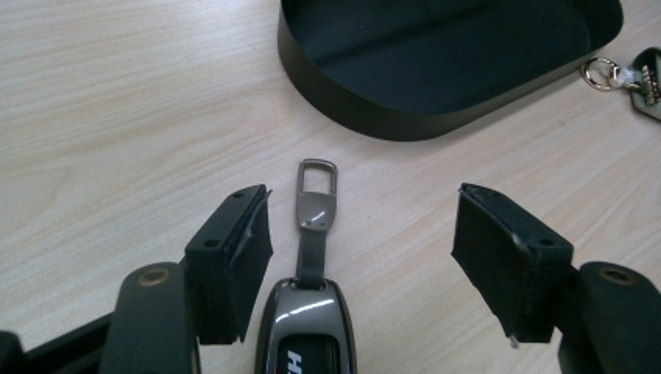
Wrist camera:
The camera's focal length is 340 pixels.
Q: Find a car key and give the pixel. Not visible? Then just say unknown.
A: (312, 310)
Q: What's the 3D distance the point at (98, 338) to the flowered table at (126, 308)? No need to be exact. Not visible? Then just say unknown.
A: unknown
